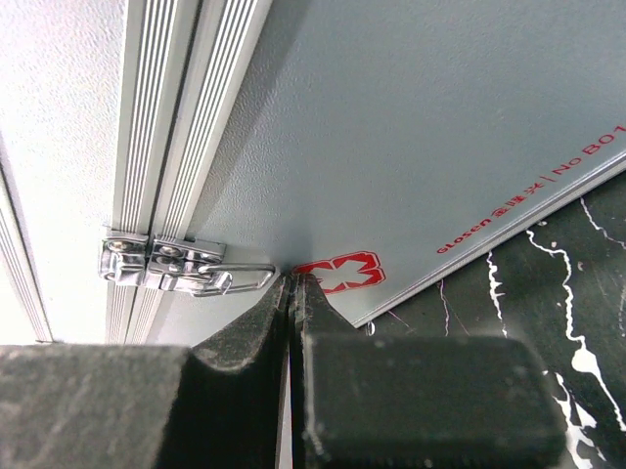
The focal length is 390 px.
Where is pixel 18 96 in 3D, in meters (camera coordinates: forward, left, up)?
(0.070, 0.055, 0.026)

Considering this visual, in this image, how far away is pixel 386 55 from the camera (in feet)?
0.227

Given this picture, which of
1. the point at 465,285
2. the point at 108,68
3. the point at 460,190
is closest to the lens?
the point at 108,68

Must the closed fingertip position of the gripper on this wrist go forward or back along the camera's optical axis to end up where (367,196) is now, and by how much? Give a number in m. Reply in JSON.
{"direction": "back", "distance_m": 0.041}

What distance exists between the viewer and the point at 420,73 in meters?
0.073

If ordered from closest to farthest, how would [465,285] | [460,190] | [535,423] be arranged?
[535,423] < [460,190] < [465,285]

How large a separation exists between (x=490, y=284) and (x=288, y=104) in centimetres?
10.8

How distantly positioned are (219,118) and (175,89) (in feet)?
0.033

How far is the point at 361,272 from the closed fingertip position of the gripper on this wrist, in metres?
0.027

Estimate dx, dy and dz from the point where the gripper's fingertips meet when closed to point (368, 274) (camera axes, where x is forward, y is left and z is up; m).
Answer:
(0.004, -0.030, 0.002)

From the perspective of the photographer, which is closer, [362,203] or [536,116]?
[536,116]

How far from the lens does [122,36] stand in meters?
0.061

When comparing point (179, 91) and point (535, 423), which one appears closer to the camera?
point (535, 423)

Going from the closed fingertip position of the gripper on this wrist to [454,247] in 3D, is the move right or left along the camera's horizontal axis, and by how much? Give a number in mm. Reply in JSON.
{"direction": "right", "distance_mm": 59}

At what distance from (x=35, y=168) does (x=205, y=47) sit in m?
0.053

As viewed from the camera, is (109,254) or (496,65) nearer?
(496,65)

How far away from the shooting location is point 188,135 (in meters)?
0.081

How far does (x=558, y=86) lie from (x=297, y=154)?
0.057 meters

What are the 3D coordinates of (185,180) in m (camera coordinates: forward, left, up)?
(0.093, 0.031, 0.014)

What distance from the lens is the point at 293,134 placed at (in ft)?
0.277

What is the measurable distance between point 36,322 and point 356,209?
0.153 m

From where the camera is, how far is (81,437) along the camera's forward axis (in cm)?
2.9

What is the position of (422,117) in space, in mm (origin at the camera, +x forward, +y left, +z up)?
(83, -24, 26)

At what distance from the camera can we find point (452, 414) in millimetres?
30

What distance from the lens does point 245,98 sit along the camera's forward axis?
7.4cm

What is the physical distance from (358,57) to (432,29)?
1.3cm

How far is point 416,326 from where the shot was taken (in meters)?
0.178
